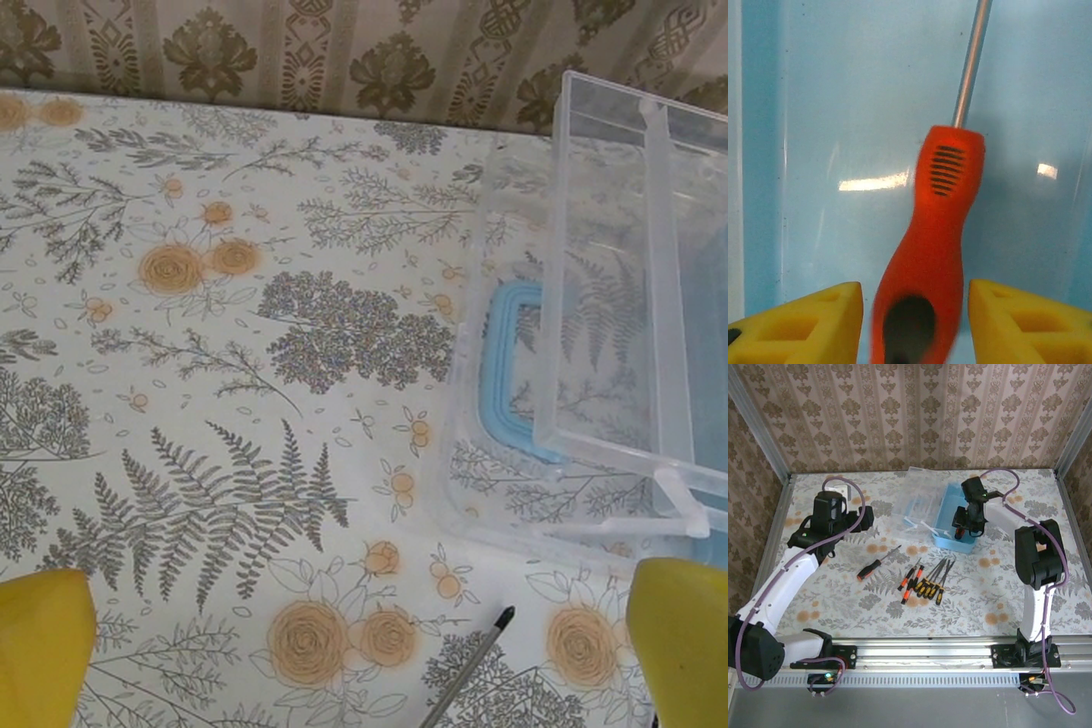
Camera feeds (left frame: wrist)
approach-axis distance from the gripper tips to the lid at pixel 656,279: 9 in
the lid at pixel 656,279 left or right of hand: Right
